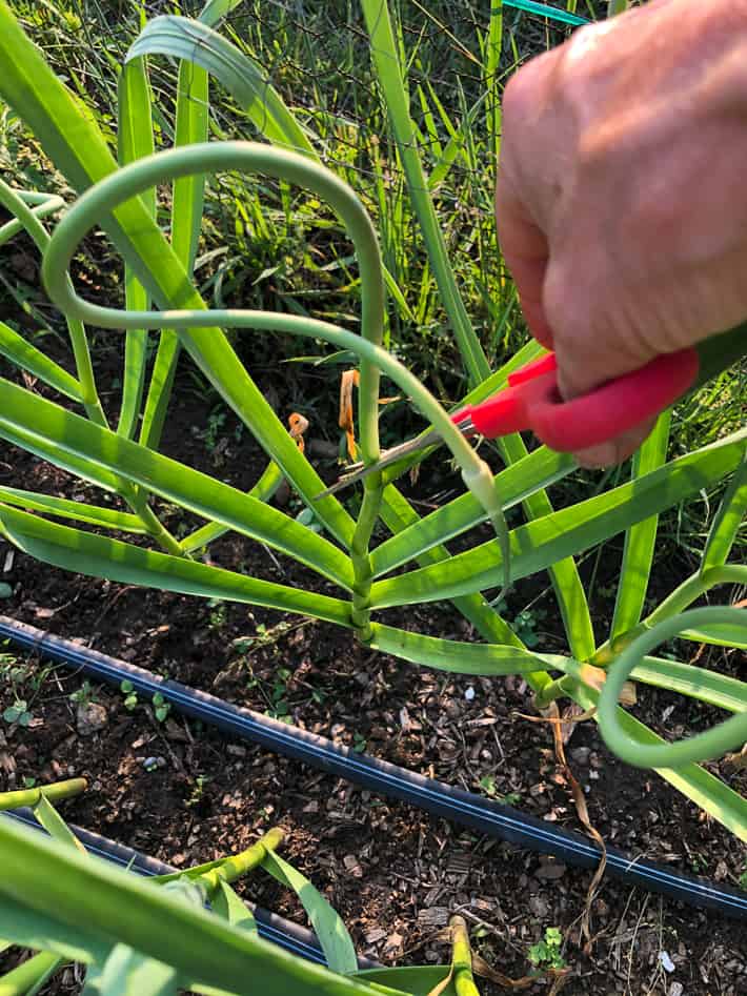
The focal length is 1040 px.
[request] How big is the metal blade at <390, 459> along its longest side in m?
[reply] 0.074 m
[request] Depth reading at the green loop of scape at <254, 318> in m?
[reply] 0.376 m
